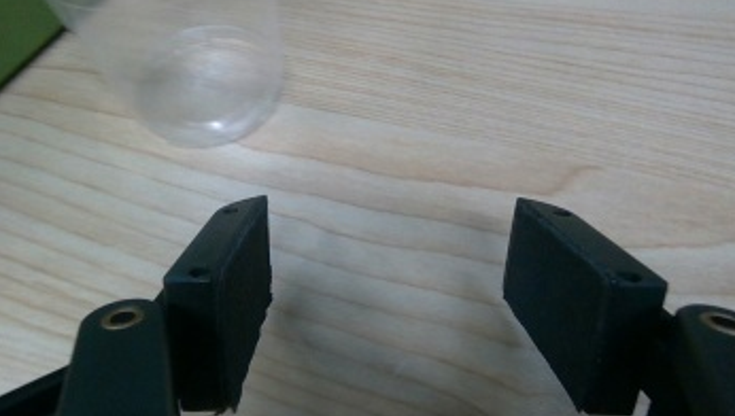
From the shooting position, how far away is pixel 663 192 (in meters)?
0.130

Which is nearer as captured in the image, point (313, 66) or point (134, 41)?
point (134, 41)

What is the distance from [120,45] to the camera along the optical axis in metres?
0.104

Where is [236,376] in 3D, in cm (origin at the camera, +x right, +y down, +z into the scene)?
(-2.1, 2.7, 7.2)

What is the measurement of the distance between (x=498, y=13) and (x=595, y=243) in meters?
0.119

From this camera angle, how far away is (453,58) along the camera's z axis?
0.511 feet

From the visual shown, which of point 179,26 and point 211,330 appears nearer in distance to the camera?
point 211,330

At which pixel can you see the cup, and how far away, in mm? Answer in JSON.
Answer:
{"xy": [185, 58], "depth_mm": 109}

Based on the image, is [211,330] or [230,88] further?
[230,88]

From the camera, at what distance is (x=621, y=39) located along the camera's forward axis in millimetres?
161

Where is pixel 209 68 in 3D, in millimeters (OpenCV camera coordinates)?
(-40, -35, 114)

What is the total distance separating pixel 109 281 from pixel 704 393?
119 mm

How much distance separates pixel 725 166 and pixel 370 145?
0.328ft

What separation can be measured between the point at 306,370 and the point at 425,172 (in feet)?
0.204

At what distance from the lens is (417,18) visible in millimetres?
166

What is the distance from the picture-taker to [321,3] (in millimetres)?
170

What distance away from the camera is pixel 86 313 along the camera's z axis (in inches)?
4.28

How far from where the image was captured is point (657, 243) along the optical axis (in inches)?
4.80
